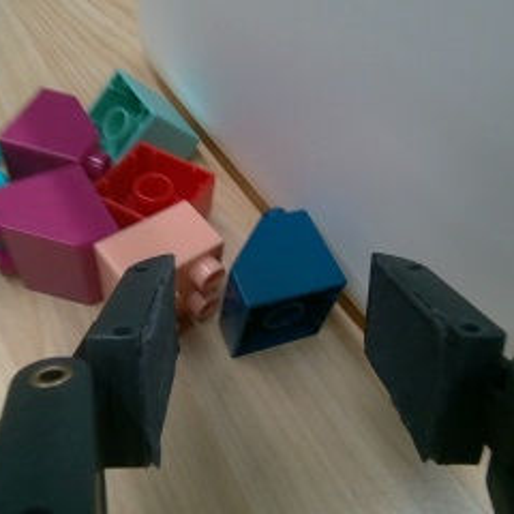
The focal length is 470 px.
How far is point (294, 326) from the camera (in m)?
0.150
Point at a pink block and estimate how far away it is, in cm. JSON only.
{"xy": [155, 234], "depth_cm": 13.3}
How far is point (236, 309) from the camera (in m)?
0.134
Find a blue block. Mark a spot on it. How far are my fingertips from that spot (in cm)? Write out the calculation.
Where the fingertips would meet: at (269, 284), depth ~ 11.2 cm
Blue block: at (279, 281), depth ~ 13.2 cm
Forward = object depth - fingertip depth = 13.2 - 11.2 = 2.0 cm
Right of the fingertips ~ 0.4 cm
Down from the fingertips ~ 0.0 cm
Straight-line distance = sqrt(forward**2 + right**2 + down**2) = sqrt(2.0**2 + 0.4**2 + 0.0**2) = 2.0 cm
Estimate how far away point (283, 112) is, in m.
0.145
